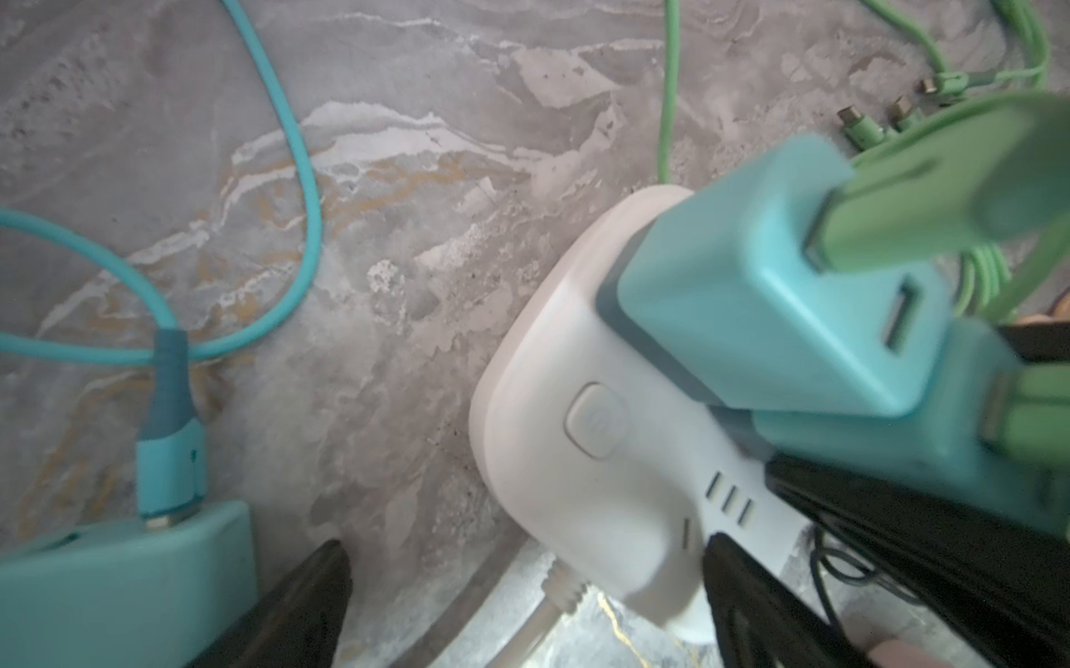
### Report the depth value at the teal plug located at (173, 474). I need it in mm. Answer in a sentence.
The camera is separated from the teal plug located at (173, 474) by 78 millimeters.

### How long is the teal plug located at (173, 474) please? I need it in mm. Answer in a sentence.
The maximum extent of the teal plug located at (173, 474) is roughly 38 millimeters.

